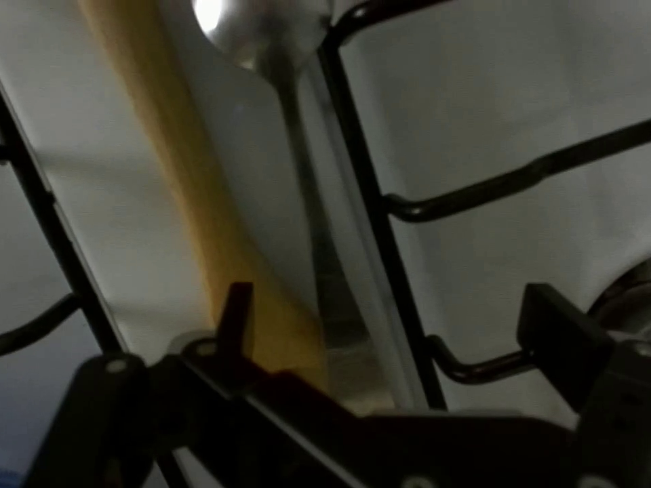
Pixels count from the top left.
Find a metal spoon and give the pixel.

(299, 146)

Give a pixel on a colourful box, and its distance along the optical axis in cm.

I don't see any colourful box in this image.

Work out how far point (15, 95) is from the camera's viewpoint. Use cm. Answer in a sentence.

The depth is 15.8 cm.

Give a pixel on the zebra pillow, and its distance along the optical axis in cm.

The camera can't see the zebra pillow from here.

